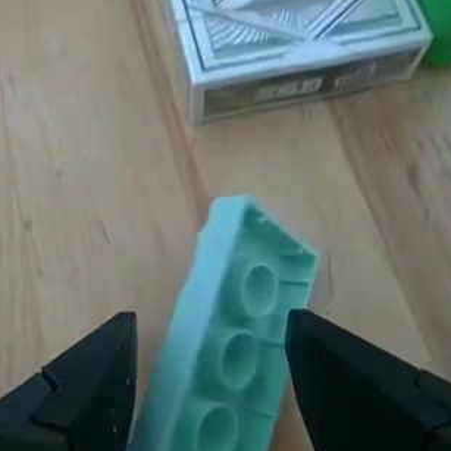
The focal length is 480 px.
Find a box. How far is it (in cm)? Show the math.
Position in the image: (290, 37)
Edge pixels: (181, 48), (417, 4)
Span in pixels = √((417 - 181)² + (48 - 4)²) = 240 px
Physical span ≈ 6.5 cm
Distance = focal length × physical span / span in pixels = 480 × 6.5 / 240 = 13.0 cm
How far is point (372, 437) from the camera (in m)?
0.070
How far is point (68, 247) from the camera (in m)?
0.131
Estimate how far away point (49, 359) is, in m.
0.122
